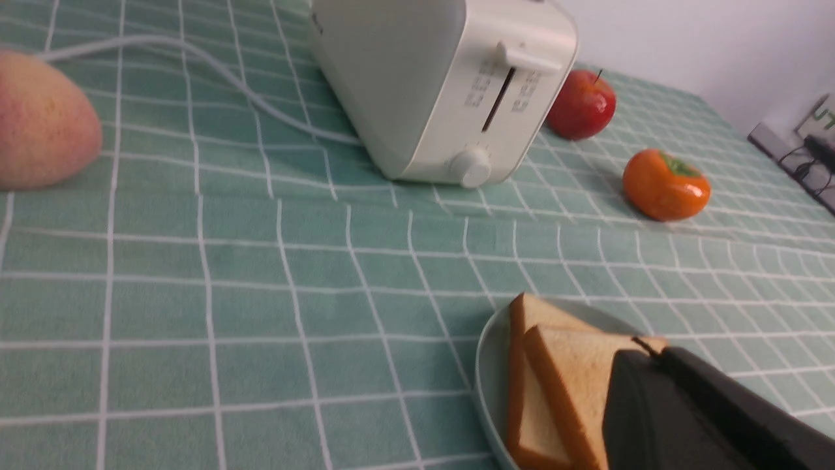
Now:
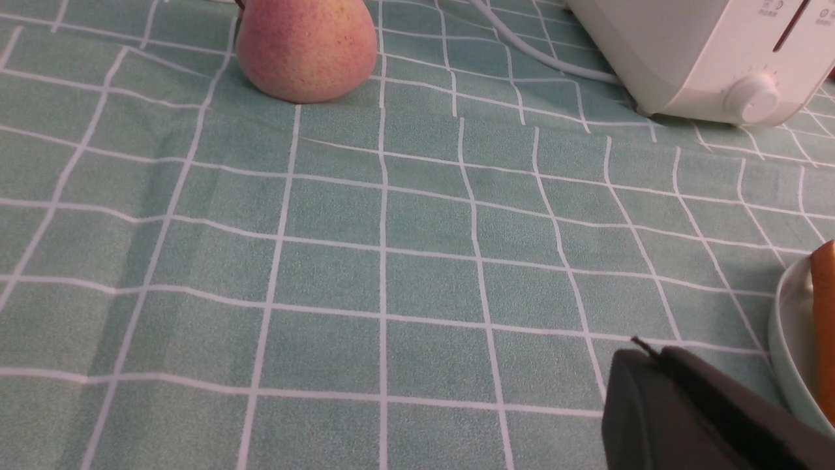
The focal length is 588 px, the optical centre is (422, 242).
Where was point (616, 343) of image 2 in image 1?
[343, 405]
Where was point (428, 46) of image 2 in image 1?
[172, 112]
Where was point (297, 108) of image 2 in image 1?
[10, 196]
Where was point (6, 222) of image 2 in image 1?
out of view
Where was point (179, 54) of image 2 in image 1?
out of view
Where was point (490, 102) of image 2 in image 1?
[237, 172]
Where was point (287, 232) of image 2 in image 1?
out of view
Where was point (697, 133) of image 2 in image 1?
[434, 192]
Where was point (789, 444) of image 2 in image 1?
on the gripper
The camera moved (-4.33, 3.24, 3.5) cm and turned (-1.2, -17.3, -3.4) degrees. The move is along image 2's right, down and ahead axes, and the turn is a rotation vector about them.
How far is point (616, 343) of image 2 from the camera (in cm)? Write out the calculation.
Match in image 1: (343, 405)
Lens distortion: small
Corrected for the turn = (343, 405) rotated by (1.2, 17.3, 3.4) degrees = (513, 393)
Shift in x = 513 - 616 = -103 px
Pixels from centre = 513 - 422 = 91 px
Depth = (focal length * move right - pixels from centre * move ahead) / shift = (588 * (-4.33) - 91 * 3.5) / (-103) = (-2546.04 - 318.5) / (-103) = -2864.54 / (-103) = 27.8 cm
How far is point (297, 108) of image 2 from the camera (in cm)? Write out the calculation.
Match in image 1: (10, 196)
Lens distortion: small
Corrected for the turn = (10, 196) rotated by (1.2, 17.3, 3.4) degrees = (237, 175)
Shift in y = 175 - 108 = 67 px
Pixels from centre = 175 - 242 = -67 px
Depth = (focal length * move down - pixels from centre * move ahead) / shift = (588 * 3.24 - (-67) * 3.5) / 67 = (1905.12 - (-234.5)) / 67 = 2139.62 / 67 = 31.9 cm
